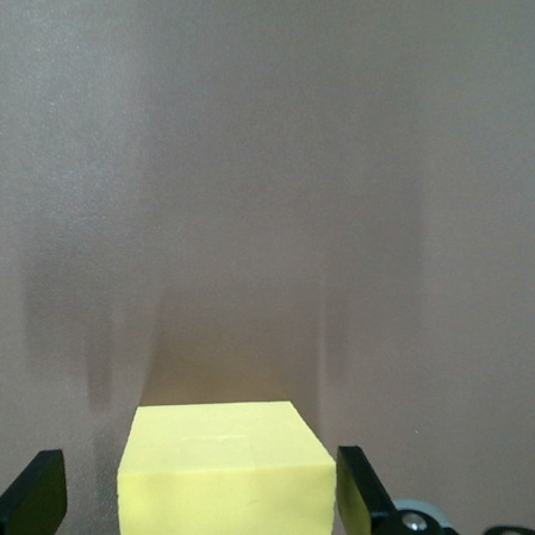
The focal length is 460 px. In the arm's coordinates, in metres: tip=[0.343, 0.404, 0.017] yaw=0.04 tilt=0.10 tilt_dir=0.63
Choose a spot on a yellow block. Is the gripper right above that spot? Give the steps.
Yellow block: at (226, 483)
Where the gripper would land: (201, 455)
Offset right in the picture ≈ 0.006 m
Offset up in the picture ≈ 0.007 m (as if seen from straight overhead; perspective puts the point's pixel below the landing spot)
Picture right, in the arm's axes = (cos(yaw), sin(yaw)) = (cos(0.04), sin(0.04)) = (0.999, 0.040)
Picture up, in the arm's axes = (-sin(yaw), cos(yaw)) = (-0.040, 0.999)
Move = offset right * picture right + offset up * picture up = 0.006 * (0.999, 0.040) + 0.007 * (-0.040, 0.999) = (0.006, 0.007) m
New position = tip + move = (0.343, 0.404) + (0.006, 0.007) = (0.349, 0.411) m
Distance to move = sqrt(0.006^2 + 0.007^2) = 0.009 m
Lined up (within 0.02 m)? 0.009 < 0.02, so yes
